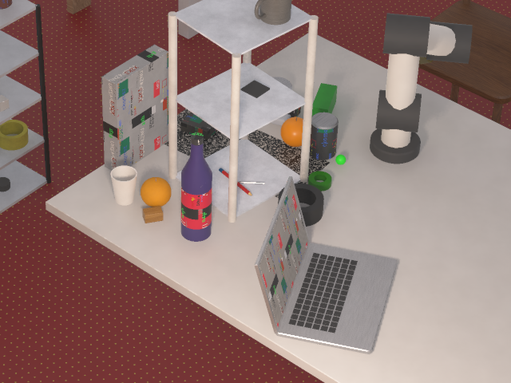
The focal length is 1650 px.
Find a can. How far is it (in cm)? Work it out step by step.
Position in the image: (323, 136)
Opposite edges: (322, 160), (325, 113)
Size in the image = sqrt((325 - 322)^2 + (160 - 113)^2) = 47 px
True size ≈ 12.5 cm
Depth = focal length * true size / size in the image = 1650 * 12.5 / 47 = 438.8 cm
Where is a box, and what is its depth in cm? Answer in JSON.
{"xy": [136, 108], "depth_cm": 422.6}
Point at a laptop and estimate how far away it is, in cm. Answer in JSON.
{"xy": [320, 284], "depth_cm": 397.1}
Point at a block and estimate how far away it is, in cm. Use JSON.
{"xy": [325, 99], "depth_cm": 449.2}
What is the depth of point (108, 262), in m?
5.19
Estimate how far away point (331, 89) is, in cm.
452.8
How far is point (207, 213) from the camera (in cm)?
405.9
